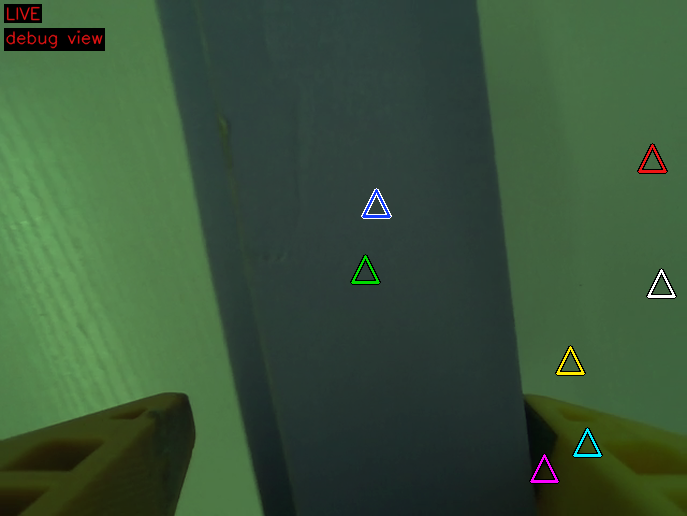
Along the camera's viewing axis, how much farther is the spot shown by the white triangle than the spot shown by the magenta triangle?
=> That's about 11.3 cm.
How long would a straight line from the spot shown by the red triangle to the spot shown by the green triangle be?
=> Looks like 17.8 cm.
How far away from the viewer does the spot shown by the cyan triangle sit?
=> I'd say 6.8 cm.
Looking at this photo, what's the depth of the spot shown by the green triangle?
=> It's 6.6 cm away.
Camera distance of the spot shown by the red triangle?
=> Around 17.9 cm.
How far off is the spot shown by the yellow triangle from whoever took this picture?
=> I'd estimate 18.6 cm.
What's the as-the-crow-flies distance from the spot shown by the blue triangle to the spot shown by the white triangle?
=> About 18.5 cm.
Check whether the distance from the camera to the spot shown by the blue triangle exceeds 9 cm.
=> no
